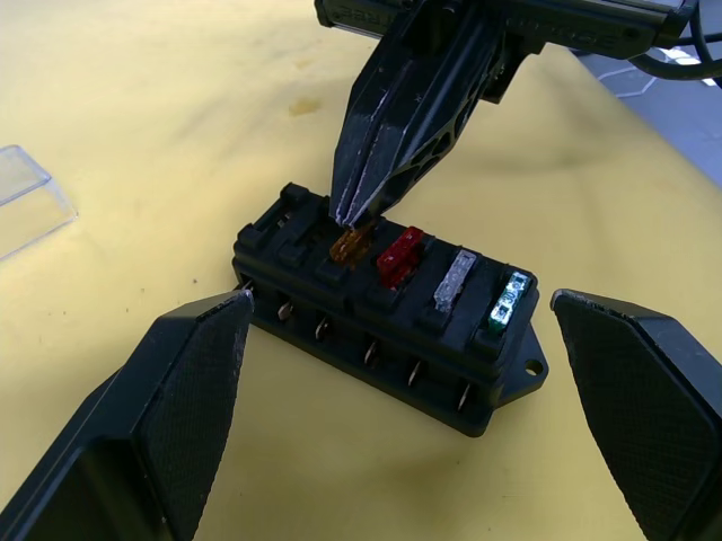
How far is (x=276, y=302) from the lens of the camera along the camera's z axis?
0.148 meters

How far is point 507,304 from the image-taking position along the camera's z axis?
0.389 feet

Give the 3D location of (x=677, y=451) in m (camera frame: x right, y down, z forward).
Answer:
(0.045, 0.026, 0.063)

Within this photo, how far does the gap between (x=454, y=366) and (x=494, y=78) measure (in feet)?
0.322

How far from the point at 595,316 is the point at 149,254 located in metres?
0.157

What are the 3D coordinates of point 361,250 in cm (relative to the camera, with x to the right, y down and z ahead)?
(0.1, -0.5, 13.6)

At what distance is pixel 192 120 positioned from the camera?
23.3 cm

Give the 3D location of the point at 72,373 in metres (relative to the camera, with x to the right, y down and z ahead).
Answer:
(-0.093, 0.035, 0.144)

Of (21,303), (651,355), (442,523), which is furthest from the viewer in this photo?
(21,303)

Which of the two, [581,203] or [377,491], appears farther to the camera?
[581,203]

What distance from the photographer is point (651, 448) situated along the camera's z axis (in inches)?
2.67

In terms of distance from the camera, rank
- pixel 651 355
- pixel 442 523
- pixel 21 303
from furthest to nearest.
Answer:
1. pixel 21 303
2. pixel 442 523
3. pixel 651 355

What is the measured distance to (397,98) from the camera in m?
0.123

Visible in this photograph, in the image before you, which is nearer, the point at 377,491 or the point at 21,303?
the point at 377,491

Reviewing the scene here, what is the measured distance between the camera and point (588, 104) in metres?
0.247

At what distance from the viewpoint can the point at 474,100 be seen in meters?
0.138

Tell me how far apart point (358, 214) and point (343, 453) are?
0.227ft

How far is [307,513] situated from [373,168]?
0.093m

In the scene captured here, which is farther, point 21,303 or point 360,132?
point 21,303

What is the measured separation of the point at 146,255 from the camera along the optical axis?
0.574 feet

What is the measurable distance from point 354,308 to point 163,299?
0.079m

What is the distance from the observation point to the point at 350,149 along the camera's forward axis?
126mm
